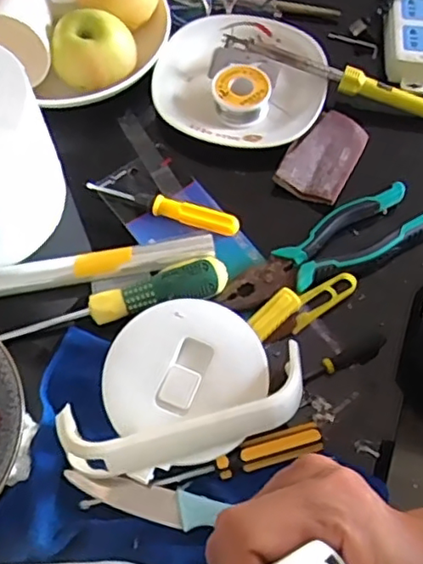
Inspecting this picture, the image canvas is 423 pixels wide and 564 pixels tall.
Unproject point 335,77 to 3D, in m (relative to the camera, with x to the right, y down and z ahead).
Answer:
(0.116, -0.191, 0.561)

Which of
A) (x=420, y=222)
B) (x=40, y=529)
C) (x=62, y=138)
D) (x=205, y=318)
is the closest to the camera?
(x=40, y=529)

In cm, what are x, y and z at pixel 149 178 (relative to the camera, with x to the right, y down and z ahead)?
(-5.5, -9.1, 53.4)

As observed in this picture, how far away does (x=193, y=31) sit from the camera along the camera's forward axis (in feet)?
1.946

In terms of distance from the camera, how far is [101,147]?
1.919 feet

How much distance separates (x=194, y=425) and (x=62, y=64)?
0.339 meters

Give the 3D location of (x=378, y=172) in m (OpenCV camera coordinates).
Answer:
(0.163, -0.107, 0.586)

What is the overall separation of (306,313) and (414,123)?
0.763 feet

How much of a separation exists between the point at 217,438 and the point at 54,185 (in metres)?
0.258

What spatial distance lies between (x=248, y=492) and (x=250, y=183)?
0.877 ft

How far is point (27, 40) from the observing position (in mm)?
512

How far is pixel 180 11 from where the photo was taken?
621 mm

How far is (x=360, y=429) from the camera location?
1.460 ft

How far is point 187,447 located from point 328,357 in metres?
0.128

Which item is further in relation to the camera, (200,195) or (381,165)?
(381,165)

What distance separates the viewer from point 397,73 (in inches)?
22.71

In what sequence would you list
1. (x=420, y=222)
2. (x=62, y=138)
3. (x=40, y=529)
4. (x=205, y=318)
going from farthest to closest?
(x=62, y=138), (x=420, y=222), (x=205, y=318), (x=40, y=529)

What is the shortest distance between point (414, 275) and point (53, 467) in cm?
32.3

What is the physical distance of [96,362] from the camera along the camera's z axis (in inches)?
18.14

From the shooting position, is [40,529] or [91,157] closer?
[40,529]

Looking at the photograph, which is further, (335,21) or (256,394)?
(335,21)

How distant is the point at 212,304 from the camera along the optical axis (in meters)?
0.451

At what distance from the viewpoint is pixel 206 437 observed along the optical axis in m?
0.402
